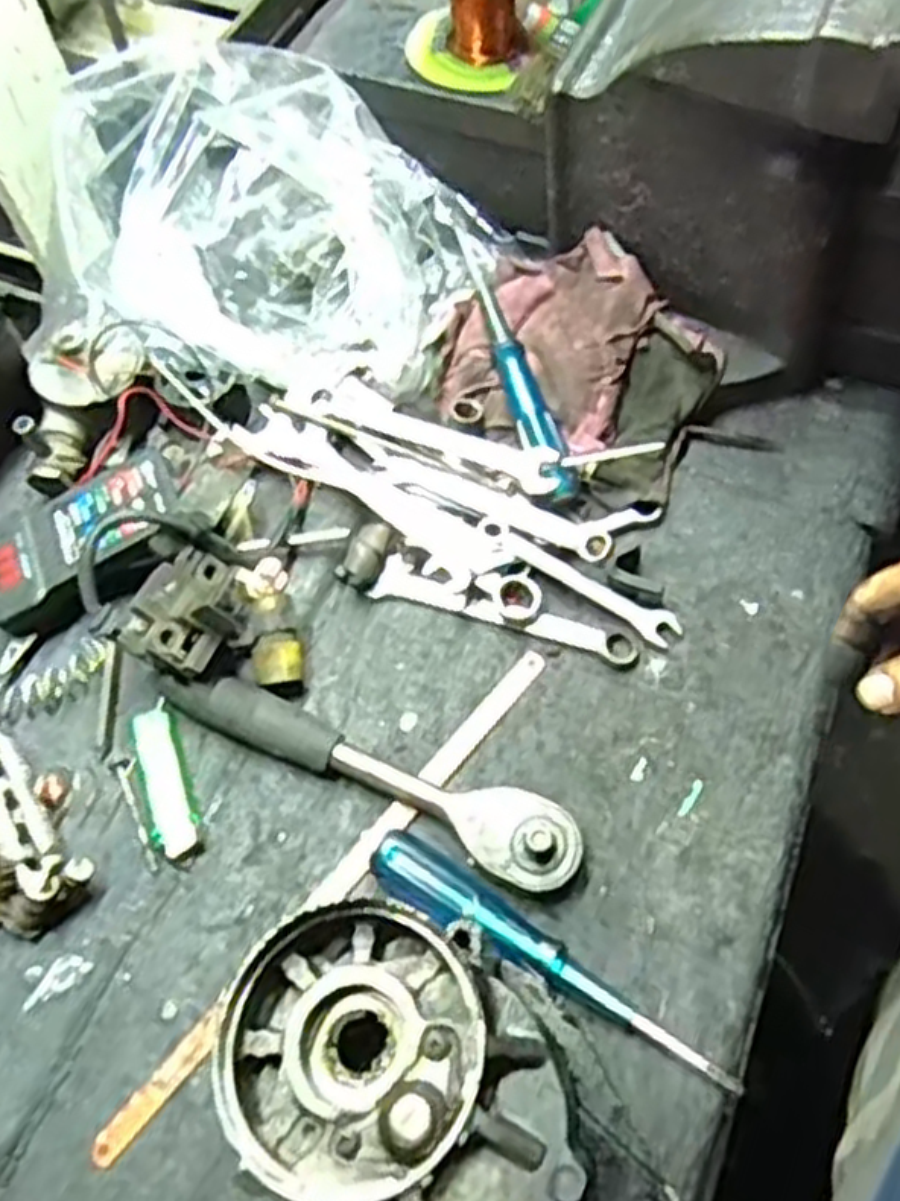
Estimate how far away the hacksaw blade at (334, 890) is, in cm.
51.9
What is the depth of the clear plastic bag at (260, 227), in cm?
66.5
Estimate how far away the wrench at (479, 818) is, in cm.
53.9
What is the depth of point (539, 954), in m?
0.476
